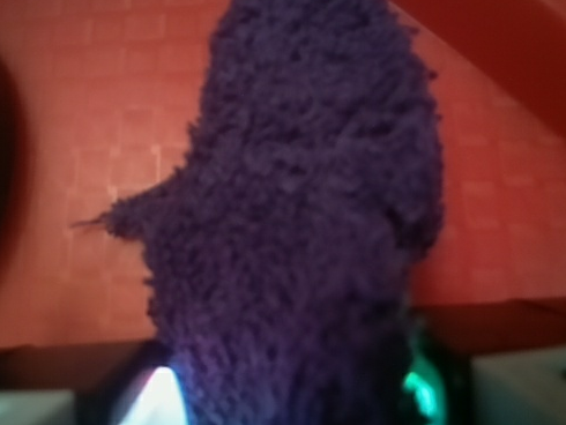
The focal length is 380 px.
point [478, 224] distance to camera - 3 inches
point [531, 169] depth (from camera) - 3 inches
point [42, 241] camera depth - 3 inches
